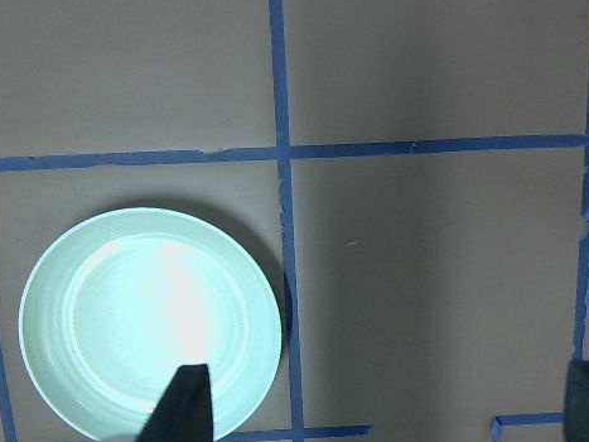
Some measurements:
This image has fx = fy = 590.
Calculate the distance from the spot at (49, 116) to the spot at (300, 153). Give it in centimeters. Around 19.0 centimeters
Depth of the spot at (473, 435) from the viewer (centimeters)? Around 49.6 centimeters
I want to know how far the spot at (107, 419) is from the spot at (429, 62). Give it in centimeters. Around 38.2 centimeters
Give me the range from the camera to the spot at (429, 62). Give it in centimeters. Around 44.2 centimeters
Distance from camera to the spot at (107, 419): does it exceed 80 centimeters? No
